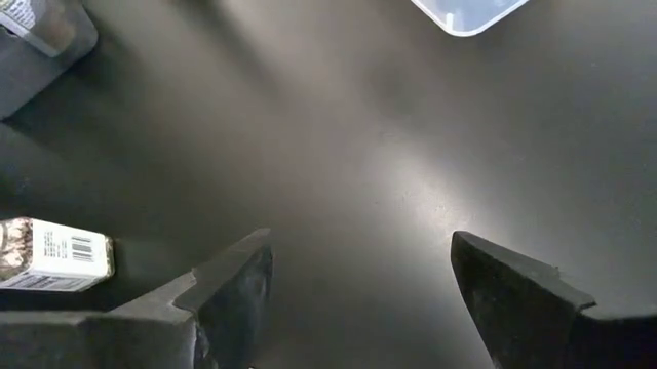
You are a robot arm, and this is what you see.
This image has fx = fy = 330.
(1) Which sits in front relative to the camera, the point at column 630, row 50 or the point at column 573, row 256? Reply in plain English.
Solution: The point at column 573, row 256, by the look of it.
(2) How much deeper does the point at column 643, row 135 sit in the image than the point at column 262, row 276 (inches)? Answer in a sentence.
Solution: My estimate is 5.6in.
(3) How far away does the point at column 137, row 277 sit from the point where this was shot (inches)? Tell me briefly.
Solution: About 12.1in.
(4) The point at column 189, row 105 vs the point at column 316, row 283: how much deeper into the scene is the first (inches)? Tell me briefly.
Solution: Approximately 4.2in.
